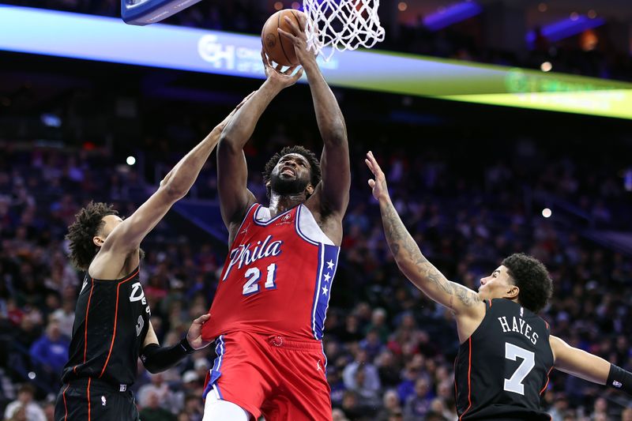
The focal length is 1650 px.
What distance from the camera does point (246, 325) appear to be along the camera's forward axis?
25.6 feet

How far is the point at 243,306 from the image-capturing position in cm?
794

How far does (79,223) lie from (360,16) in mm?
2097

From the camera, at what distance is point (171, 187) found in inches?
323

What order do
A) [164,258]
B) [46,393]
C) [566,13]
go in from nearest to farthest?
[46,393]
[164,258]
[566,13]

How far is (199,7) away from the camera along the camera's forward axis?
33.3 meters

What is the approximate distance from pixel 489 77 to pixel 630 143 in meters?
12.0

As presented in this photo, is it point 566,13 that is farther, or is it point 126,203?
point 566,13

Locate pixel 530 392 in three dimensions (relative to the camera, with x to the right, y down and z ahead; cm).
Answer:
(102, 87, 782)

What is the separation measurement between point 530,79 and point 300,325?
2993 cm

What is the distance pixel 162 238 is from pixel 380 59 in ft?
28.3

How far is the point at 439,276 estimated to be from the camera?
8125 mm

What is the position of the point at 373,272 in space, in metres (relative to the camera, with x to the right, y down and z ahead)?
(0.93, 1.01, 26.73)

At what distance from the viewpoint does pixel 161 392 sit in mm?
17172

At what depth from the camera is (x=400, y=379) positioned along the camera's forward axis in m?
20.8

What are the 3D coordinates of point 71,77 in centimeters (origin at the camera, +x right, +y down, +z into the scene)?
(-554, -300, 3734)

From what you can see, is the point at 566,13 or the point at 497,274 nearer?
the point at 497,274

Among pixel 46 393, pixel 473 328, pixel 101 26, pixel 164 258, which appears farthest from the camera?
pixel 101 26

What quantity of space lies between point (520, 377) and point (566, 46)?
40470 mm

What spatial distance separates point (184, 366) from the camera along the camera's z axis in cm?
1916

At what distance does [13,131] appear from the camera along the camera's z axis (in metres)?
33.0

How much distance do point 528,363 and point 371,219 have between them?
78.1ft
